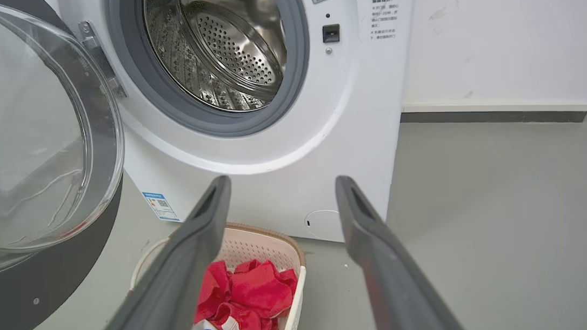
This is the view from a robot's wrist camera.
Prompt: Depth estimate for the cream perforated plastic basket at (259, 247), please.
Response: around 56.0 centimetres

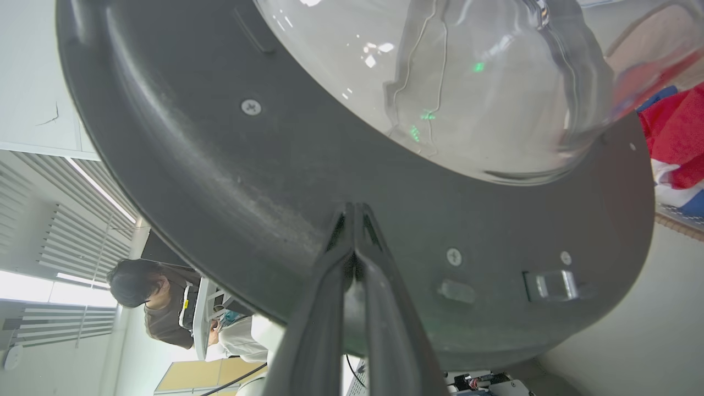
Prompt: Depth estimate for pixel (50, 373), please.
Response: around 220.6 centimetres

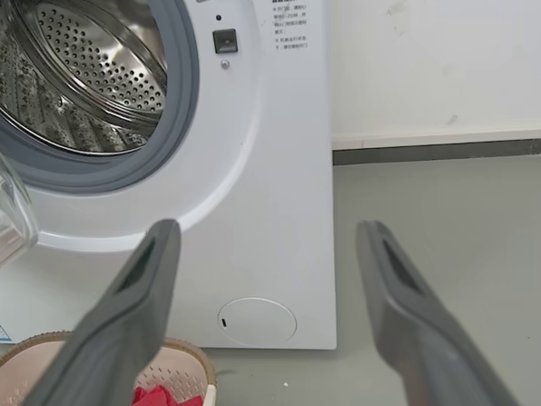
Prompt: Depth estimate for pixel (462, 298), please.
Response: around 76.6 centimetres

